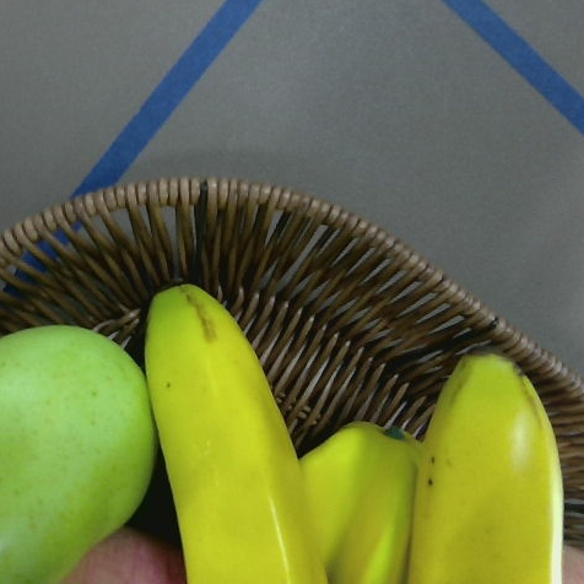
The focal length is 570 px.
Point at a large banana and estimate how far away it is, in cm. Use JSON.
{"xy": [233, 468], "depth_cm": 15.2}
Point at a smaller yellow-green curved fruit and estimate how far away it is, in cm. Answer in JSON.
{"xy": [361, 472], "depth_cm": 17.4}
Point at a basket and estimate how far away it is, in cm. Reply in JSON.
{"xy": [358, 329], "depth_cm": 21.1}
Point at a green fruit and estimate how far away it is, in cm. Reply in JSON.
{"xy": [31, 449], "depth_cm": 14.6}
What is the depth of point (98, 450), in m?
0.153
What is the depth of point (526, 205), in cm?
22.5
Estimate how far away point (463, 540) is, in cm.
14.2
